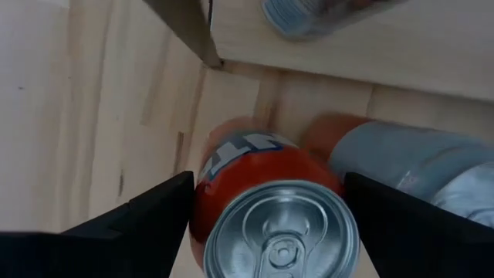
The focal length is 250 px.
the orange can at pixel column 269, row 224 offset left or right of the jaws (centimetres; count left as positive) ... 0.3
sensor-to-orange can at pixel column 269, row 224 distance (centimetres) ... 8.3
